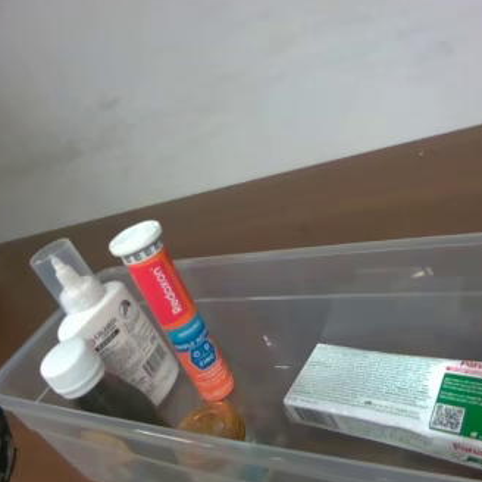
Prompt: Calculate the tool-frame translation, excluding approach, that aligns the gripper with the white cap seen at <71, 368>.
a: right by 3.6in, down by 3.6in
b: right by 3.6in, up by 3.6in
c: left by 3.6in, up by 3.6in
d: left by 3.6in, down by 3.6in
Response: d: left by 3.6in, down by 3.6in

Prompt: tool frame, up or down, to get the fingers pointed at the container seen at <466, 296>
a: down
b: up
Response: a: down

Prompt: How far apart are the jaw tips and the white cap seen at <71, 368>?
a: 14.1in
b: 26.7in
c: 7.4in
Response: c: 7.4in

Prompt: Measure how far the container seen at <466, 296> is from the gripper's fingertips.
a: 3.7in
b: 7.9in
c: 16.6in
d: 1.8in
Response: b: 7.9in

